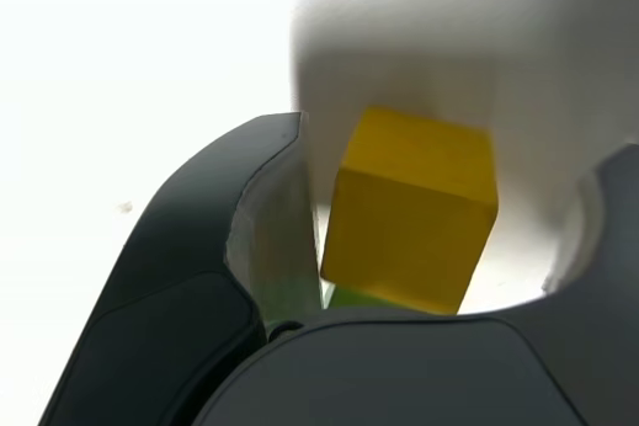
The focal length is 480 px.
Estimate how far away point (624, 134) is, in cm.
13.5
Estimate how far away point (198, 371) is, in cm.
6.1
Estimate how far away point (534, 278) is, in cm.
16.7
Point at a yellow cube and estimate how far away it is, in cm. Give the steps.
Pixel: (411, 212)
Edge pixels: (334, 194), (490, 229)
Size in the image = √((490 - 334)² + (229 - 194)²) = 160 px
Actual size ≈ 3.7 cm
Depth = focal length · actual size / size in the image = 480 · 3.7 / 160 = 11.1 cm
